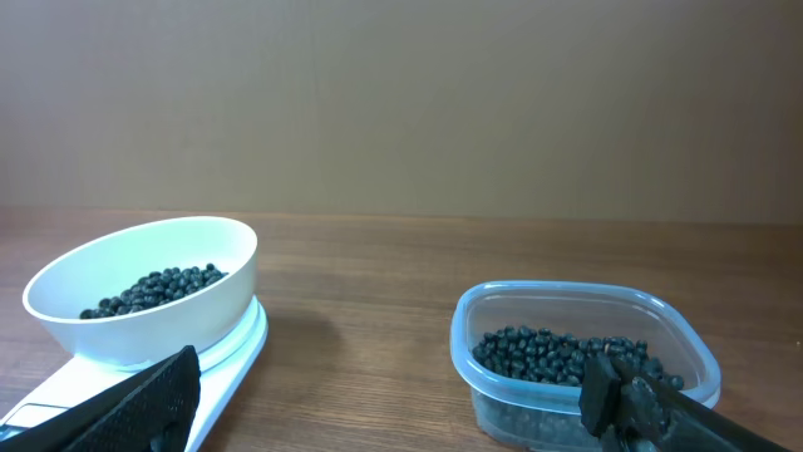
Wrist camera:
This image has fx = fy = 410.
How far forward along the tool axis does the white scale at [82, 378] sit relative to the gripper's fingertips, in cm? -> 16.8 cm
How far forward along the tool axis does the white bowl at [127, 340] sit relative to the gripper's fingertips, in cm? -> 14.2 cm
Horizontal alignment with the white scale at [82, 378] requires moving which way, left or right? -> Left
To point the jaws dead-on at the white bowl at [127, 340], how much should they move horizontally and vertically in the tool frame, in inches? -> 7.2 in to the left and 4.5 in down
